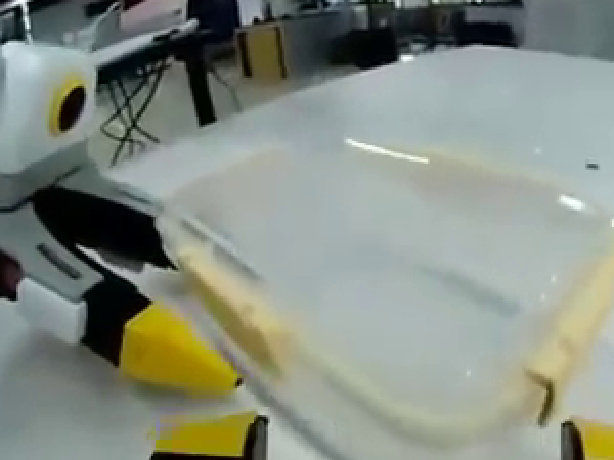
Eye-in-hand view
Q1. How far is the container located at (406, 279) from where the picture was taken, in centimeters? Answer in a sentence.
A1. From where the picture was taken, the container located at (406, 279) is about 21.1 cm away.

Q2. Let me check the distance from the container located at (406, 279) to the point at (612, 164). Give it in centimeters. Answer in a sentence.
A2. distance from the container located at (406, 279) to the point at (612, 164) is roughly 23.1 cm

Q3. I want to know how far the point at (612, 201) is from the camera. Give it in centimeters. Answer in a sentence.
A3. The depth of the point at (612, 201) is 24.7 cm.

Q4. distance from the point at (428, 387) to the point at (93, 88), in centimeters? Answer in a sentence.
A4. The distance separating the point at (428, 387) and the point at (93, 88) is roughly 20.3 cm.

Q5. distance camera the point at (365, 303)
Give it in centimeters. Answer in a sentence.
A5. The point at (365, 303) sits 20.6 cm from the camera.

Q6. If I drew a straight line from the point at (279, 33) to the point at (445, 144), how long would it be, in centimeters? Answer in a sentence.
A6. A string stretched from the point at (279, 33) to the point at (445, 144) would measure 446.7 cm.

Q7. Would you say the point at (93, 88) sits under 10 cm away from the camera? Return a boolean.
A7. false

